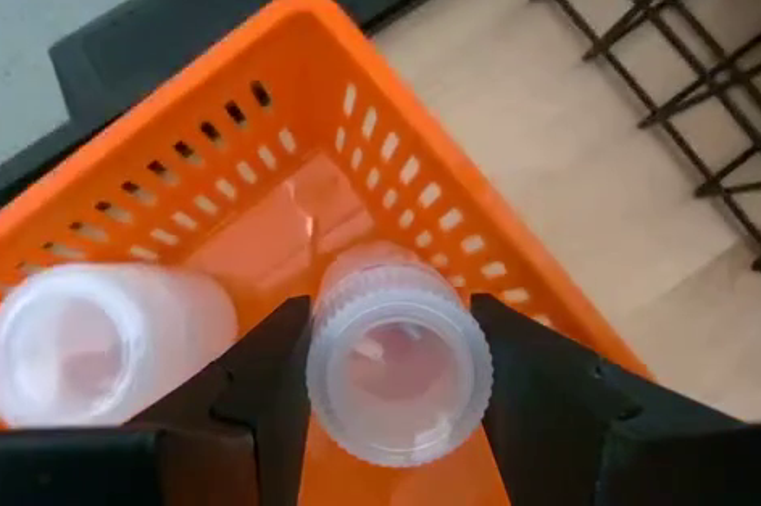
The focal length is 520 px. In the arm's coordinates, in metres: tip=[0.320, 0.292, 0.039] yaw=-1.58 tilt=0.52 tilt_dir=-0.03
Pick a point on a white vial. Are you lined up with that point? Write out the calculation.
White vial: at (389, 364)
Where the gripper would land: (389, 312)
Offset right in the picture ≈ -0.002 m
Offset up in the picture ≈ -0.009 m
Picture right, in the arm's axes = (cos(yaw), sin(yaw)) = (cos(-1.58), sin(-1.58)) = (-0.009, -1.000)
Picture up, in the arm's axes = (-sin(yaw), cos(yaw)) = (1.000, -0.009)
Move = offset right · picture right + offset up · picture up = -0.002 · (-0.009, -1.000) + (-0.009) · (1.000, -0.009) = (-0.009, 0.002) m
Target = tip + move = (0.320, 0.292) + (-0.009, 0.002) = (0.311, 0.294) m
Distance to move = √((-0.009)² + 0.002²) = 0.009 m
Lined up (within 0.02 m)? 0.009 < 0.02, so yes
